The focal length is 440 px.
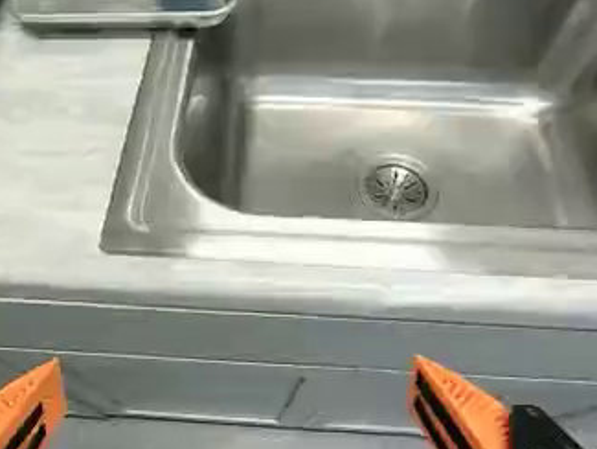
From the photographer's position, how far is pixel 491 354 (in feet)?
1.443

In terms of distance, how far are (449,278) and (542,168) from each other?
0.419 meters

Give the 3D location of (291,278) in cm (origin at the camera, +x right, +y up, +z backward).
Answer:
(-0.6, -4.1, -33.3)

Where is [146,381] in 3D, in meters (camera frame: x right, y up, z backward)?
(-0.226, -0.235, -0.616)

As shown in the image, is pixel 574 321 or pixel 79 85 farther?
pixel 79 85

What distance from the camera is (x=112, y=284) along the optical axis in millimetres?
319

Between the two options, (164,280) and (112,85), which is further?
(112,85)

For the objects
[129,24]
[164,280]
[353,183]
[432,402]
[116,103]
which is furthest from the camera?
[353,183]

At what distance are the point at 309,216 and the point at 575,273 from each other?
312mm

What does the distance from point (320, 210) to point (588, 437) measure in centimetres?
67.4

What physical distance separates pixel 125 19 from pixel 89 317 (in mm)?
301

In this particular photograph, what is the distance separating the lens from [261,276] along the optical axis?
33.1 cm

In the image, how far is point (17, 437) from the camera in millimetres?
128

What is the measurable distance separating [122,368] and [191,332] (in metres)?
0.211

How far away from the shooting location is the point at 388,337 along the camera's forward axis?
1.307 feet

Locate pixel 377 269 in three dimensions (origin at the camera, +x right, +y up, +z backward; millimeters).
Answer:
(58, -35, -344)

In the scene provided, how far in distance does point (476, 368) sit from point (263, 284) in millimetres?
283

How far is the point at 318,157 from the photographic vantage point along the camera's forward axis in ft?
2.159

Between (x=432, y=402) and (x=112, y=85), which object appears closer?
(x=432, y=402)

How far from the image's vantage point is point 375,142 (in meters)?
0.683

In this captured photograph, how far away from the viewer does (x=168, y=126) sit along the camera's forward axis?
0.400 m

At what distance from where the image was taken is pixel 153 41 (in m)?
0.458

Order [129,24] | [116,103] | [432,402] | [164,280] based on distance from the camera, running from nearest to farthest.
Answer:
[432,402] → [164,280] → [116,103] → [129,24]
